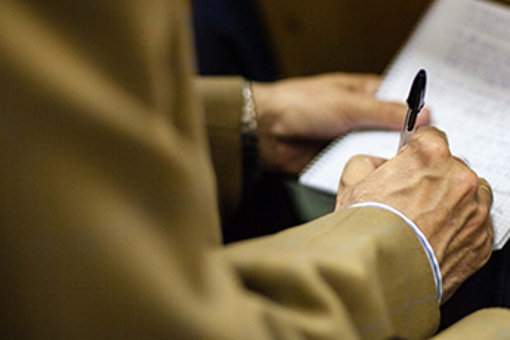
Hey, which is nearer the camera, the shirt cuff at [420, 238] or the silver bracelet at [249, 111]?
Answer:
shirt cuff
What gripper opening do I need for the black pen at [413, 107] (m)? Leave out the unit.
Answer:
0.010
